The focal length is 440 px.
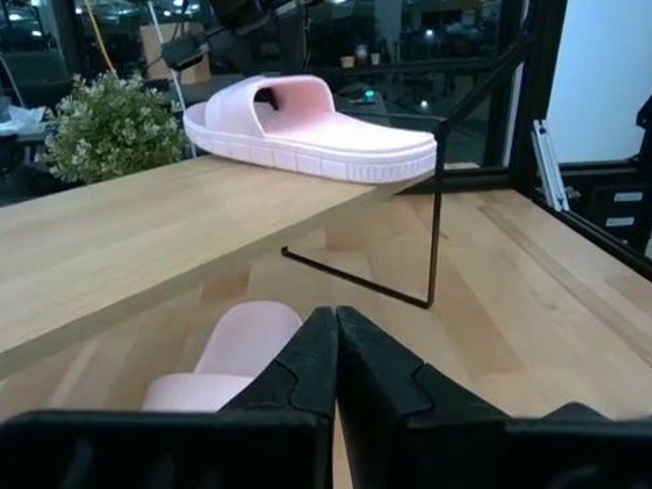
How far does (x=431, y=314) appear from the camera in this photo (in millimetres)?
431

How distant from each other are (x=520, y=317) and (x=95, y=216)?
0.374 metres

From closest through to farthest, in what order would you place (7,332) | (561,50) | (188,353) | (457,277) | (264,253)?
1. (7,332)
2. (264,253)
3. (188,353)
4. (457,277)
5. (561,50)

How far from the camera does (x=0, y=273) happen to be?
0.696 ft

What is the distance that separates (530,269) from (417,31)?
100.98 inches

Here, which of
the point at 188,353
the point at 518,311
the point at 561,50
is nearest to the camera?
the point at 188,353

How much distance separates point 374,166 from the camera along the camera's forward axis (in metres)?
0.306

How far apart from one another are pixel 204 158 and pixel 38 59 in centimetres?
263.7

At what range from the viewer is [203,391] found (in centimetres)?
24.2

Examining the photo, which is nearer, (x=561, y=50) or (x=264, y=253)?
(x=264, y=253)

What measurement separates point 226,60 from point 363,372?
1.383ft

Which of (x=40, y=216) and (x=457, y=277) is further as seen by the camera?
(x=457, y=277)

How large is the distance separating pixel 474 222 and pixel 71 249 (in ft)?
1.760

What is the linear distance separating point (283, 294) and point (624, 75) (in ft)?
2.268

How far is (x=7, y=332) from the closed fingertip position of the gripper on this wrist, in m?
0.143

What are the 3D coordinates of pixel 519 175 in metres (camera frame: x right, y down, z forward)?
(0.318, -0.113, 0.750)

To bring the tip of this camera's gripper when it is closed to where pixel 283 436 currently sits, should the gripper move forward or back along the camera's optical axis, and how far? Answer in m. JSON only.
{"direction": "back", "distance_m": 0.076}

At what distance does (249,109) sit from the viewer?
1.116 ft

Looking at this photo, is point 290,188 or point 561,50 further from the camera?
point 561,50

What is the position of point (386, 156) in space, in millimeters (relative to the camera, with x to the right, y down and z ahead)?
(40, -59, 303)

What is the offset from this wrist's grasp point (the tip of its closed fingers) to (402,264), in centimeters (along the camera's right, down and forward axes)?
(8.7, 0.3, 41.7)

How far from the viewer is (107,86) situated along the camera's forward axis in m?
0.548

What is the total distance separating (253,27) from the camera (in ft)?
1.381

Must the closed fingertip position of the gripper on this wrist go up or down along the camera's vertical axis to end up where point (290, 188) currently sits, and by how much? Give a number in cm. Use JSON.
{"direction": "up", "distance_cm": 6.0}

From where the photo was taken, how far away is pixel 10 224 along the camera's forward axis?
27.2cm

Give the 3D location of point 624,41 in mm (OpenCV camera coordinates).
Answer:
(473, -323, 733)

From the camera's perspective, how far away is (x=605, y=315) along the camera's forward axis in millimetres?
424
